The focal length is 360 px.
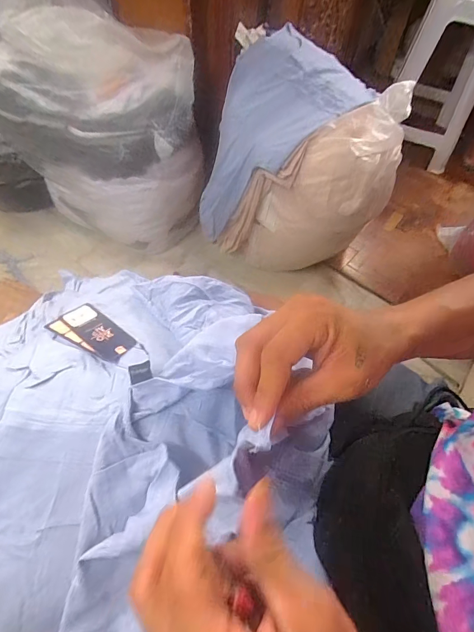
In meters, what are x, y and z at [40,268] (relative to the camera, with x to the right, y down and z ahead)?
(-0.680, -0.164, 1.269)

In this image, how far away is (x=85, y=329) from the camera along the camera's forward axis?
0.464m

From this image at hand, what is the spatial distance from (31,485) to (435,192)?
1.776 m

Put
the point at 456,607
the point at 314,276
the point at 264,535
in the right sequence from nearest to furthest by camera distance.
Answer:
the point at 264,535 → the point at 456,607 → the point at 314,276

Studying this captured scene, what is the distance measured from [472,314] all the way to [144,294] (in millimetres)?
391

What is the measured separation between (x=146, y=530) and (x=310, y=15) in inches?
65.62

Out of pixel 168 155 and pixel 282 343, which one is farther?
pixel 168 155

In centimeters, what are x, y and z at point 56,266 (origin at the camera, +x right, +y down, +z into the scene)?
(-62.6, -17.4, 127.4)

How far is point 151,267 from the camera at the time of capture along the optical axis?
133.2 centimetres

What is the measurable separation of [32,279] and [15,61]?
2.073 feet

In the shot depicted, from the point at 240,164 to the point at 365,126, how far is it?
337 millimetres

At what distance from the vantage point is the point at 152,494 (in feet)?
1.185

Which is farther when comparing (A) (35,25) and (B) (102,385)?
(A) (35,25)

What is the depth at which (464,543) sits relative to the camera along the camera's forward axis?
284mm

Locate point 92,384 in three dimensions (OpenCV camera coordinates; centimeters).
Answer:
(-16.2, 7.7, 40.8)

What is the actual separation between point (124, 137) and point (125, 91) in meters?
0.106

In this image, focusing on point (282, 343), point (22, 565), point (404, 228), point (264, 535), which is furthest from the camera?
point (404, 228)

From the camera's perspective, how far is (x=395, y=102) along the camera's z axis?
3.041ft

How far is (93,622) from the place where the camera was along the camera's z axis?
0.337 meters

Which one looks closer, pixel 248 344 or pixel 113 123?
pixel 248 344

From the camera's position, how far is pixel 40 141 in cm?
102.7

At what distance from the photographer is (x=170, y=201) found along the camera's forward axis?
45.55 inches

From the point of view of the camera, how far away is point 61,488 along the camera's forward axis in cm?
37.1
